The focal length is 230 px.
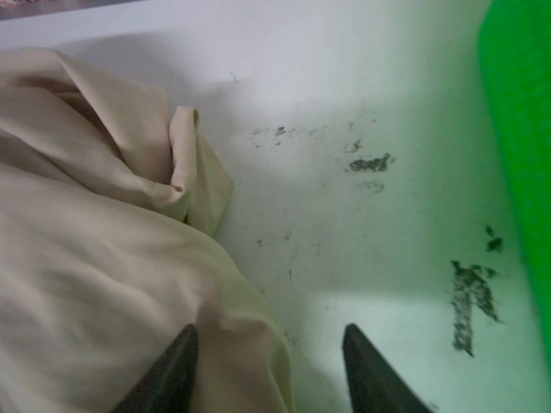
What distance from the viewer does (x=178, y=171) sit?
10.9 centimetres

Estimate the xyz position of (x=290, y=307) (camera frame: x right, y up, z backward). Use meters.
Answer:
(0.009, -0.058, -0.144)

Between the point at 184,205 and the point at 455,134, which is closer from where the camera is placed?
the point at 184,205

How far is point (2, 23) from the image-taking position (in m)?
0.210

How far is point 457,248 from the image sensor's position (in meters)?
0.138

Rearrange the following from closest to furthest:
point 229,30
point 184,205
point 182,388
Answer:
point 182,388
point 184,205
point 229,30

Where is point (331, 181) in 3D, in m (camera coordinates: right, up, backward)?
(0.036, 0.016, -0.152)

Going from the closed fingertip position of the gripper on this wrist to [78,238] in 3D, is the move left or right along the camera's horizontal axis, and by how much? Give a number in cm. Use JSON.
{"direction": "left", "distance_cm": 7.0}

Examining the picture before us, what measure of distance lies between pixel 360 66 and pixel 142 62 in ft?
0.553

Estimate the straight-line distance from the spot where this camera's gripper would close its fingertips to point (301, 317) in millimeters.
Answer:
53

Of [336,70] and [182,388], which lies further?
[336,70]

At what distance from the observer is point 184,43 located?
0.594ft

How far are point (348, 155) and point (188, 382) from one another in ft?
0.457

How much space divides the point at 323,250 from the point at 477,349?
0.312 ft

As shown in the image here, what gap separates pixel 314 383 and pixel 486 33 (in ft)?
0.716

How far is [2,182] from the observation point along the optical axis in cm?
8.0

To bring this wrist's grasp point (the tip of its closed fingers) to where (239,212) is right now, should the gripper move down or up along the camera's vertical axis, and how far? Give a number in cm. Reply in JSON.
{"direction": "up", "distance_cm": 4.5}

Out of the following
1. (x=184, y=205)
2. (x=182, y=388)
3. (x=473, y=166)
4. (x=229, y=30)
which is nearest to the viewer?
(x=182, y=388)

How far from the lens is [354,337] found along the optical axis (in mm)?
85

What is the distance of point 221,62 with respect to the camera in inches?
6.86

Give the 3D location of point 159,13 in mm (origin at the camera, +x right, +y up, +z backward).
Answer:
(-96, 150, -189)

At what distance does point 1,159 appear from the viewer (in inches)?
3.44

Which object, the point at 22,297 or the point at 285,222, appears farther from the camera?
the point at 285,222

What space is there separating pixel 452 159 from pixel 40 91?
0.218m

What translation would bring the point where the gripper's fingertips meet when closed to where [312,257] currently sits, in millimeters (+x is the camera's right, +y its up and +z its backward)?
(26, 19, -52)

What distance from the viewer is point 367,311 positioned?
139mm

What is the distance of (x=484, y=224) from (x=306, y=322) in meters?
0.118
